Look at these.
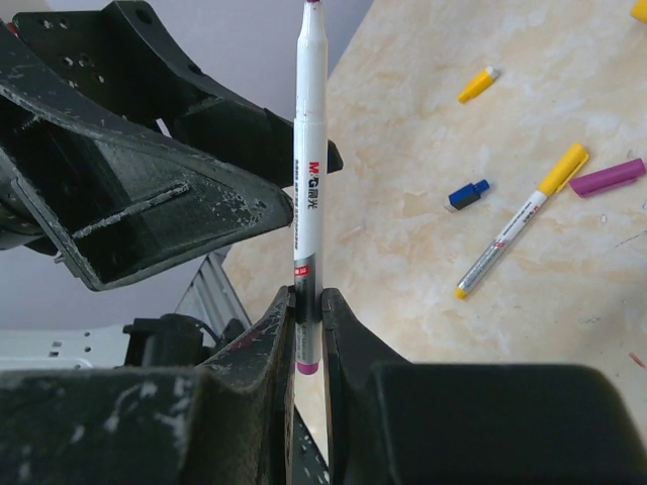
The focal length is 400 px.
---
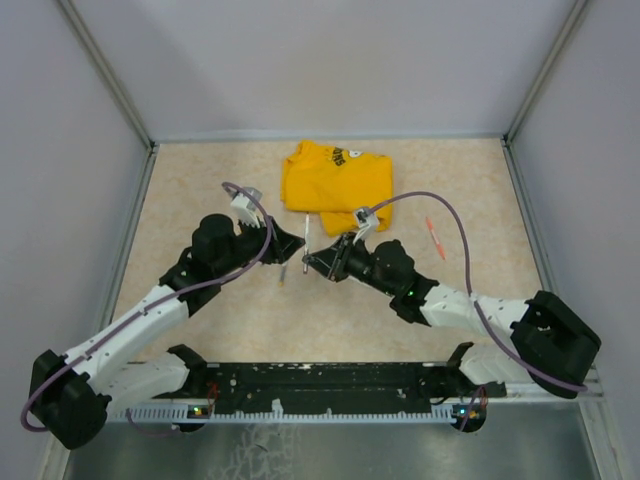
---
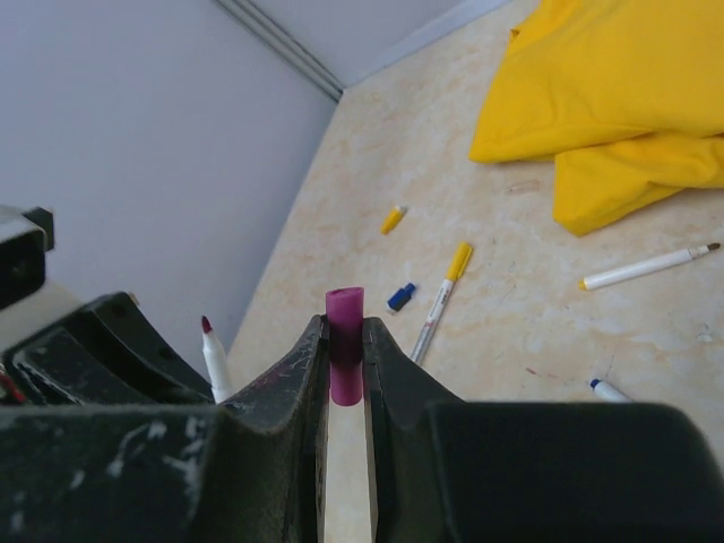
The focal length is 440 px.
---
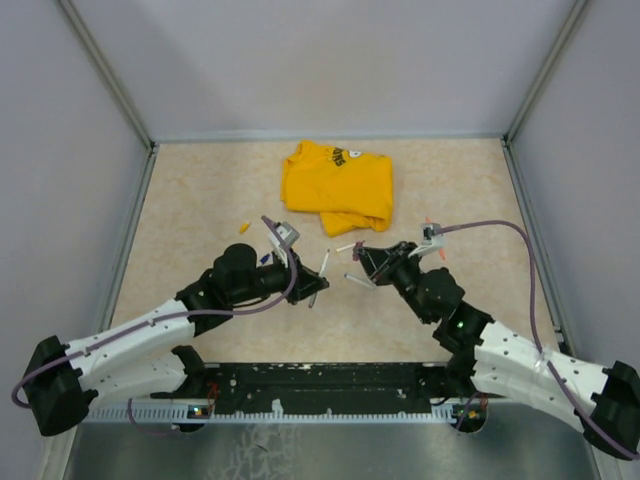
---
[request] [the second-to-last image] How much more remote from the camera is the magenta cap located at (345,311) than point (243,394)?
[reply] It's 4.8 cm deeper.
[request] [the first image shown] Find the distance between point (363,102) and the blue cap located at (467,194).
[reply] approx 25.7 cm
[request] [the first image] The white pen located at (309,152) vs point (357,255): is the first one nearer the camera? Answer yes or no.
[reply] Yes
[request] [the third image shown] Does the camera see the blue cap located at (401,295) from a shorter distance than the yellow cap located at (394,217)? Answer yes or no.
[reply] Yes
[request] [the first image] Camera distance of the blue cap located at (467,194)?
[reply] 33.4 cm from the camera.
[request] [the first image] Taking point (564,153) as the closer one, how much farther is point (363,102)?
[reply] About 23.6 cm further away.
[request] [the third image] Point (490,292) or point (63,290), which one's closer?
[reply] That would be point (63,290).
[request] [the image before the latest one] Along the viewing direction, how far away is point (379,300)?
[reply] Maybe 51.1 cm.
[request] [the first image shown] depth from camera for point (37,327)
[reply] Roughly 65.8 cm.
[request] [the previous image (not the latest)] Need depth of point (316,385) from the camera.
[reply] That's 10.1 cm.
